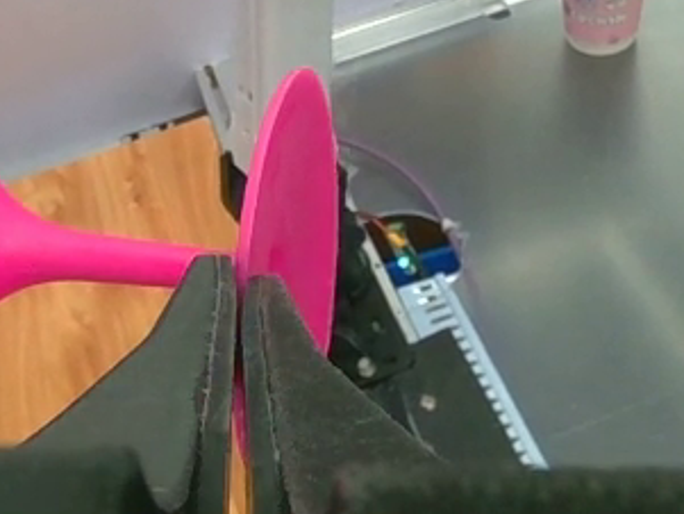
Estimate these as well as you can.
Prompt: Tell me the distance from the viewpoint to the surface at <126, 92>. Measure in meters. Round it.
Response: ~0.97 m

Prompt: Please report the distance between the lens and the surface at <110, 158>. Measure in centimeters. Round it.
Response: ~91 cm

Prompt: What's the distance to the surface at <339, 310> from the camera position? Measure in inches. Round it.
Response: ~29 in

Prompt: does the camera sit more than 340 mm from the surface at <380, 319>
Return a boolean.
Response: True

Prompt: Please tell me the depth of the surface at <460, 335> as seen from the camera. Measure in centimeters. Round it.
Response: ~73 cm

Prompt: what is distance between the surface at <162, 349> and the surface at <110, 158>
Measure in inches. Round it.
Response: ~33 in

